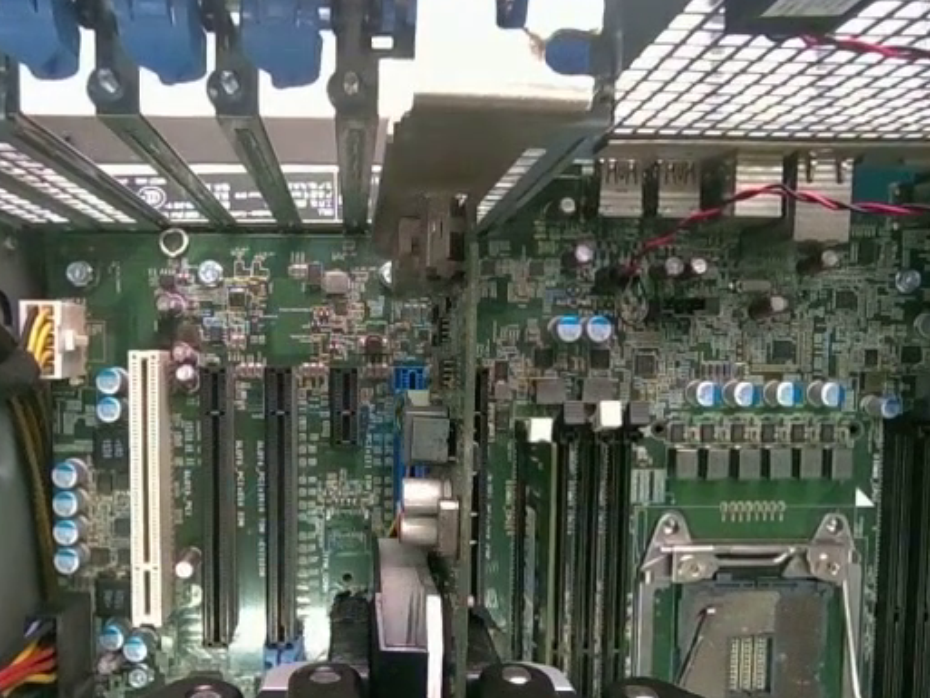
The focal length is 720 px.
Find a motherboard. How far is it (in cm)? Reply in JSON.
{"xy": [671, 421], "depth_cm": 23.4}
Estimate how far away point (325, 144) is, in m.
0.139
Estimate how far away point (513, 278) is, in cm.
23.1
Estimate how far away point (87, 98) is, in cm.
12.1
